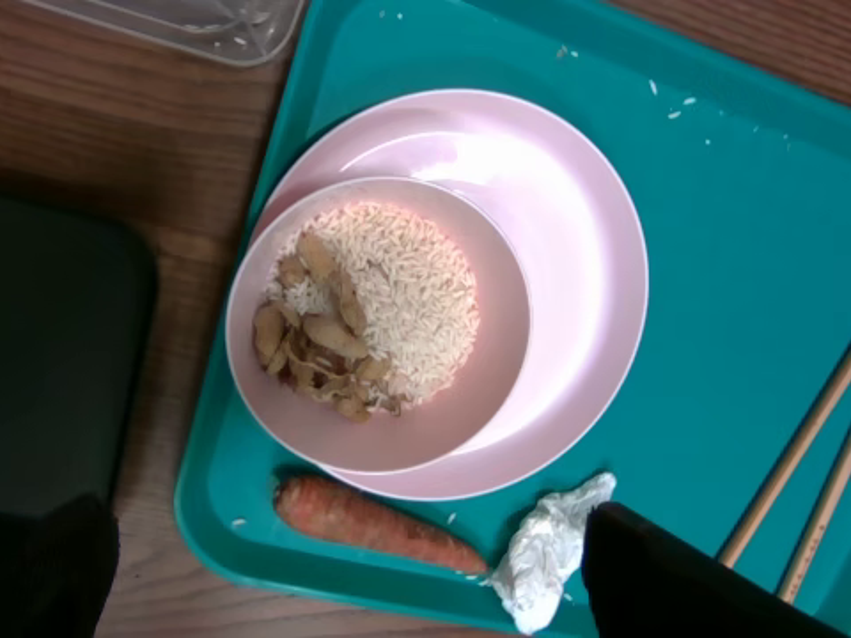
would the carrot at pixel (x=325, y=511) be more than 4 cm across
no
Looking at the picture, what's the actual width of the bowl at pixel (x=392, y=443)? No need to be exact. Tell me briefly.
That'd be about 12 cm.
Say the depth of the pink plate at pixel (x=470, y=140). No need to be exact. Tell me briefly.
25 cm.
